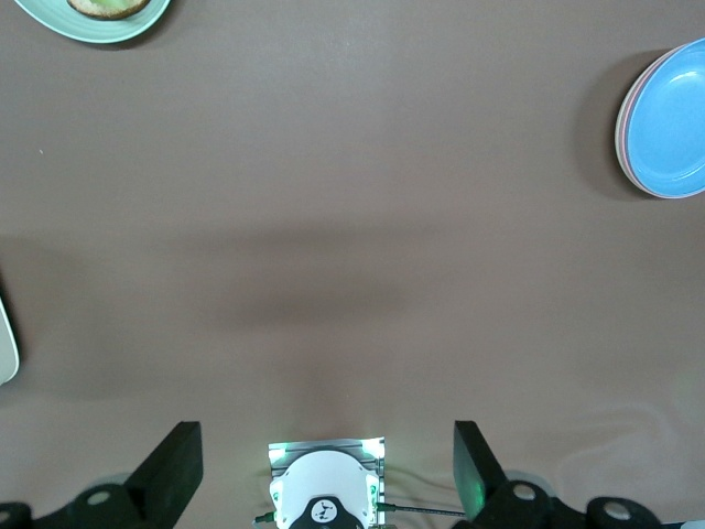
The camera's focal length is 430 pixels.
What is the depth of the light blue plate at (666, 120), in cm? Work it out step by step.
True size ≈ 18.0 cm
Opposite edges: (665, 61), (665, 197)
Size in pixels = 197 - 61 = 136 px
Depth = focal length × true size / size in pixels = 430 × 18.0 / 136 = 56.9 cm
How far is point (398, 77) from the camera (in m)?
0.538
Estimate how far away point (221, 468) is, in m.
0.716
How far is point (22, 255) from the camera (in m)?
0.570
